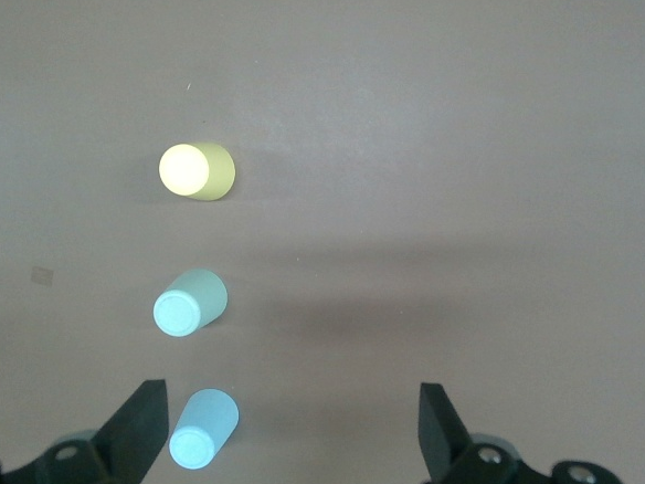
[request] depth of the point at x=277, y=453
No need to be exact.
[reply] 61 centimeters, roughly.
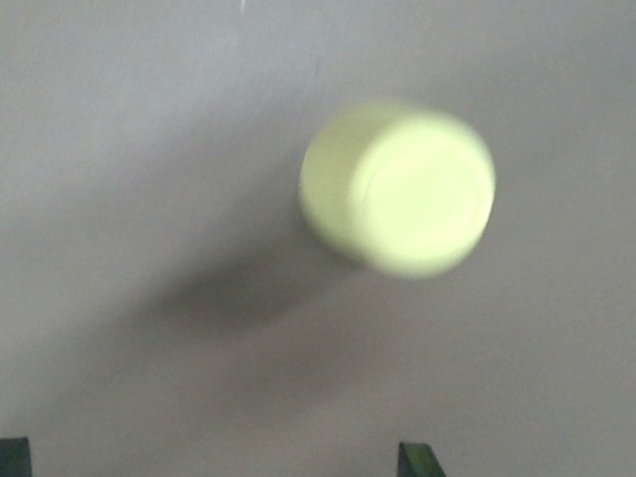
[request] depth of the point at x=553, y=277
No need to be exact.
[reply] 34 centimeters, roughly.
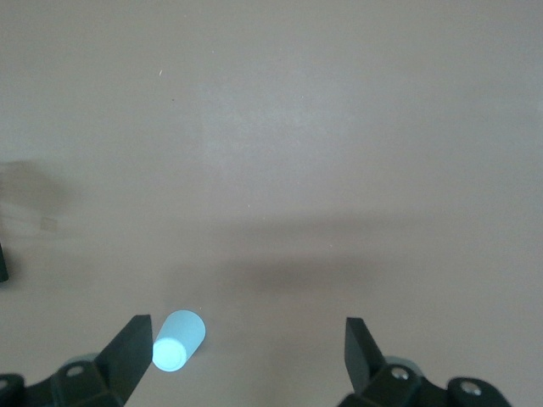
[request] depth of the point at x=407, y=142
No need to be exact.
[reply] 54 centimeters, roughly.
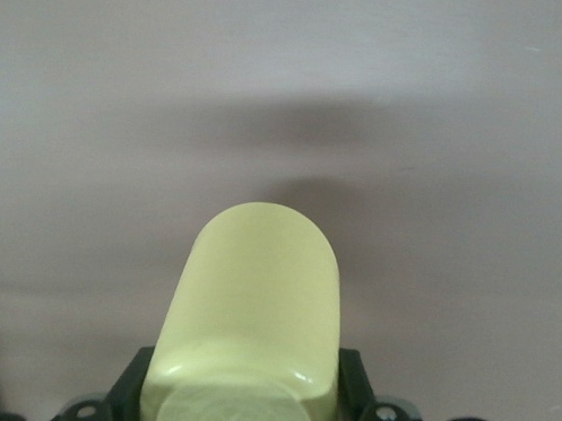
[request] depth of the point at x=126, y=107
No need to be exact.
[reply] 30 centimeters, roughly.
